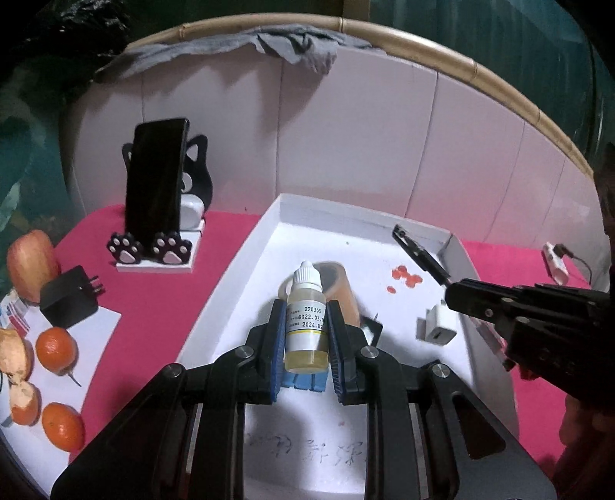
> Calculate the distance from the white panel near (384, 135) to the small dropper bottle near (306, 312). In cm, please.
26.0 cm
> Calculate the distance from the shallow white tray near (269, 219) to the black cat-shaped stand near (175, 249). In cm, please.
11.6 cm
> Calculate the distance from the pink-covered worktop near (154, 308) to the dark phone near (156, 181). In cm, please.
13.7 cm
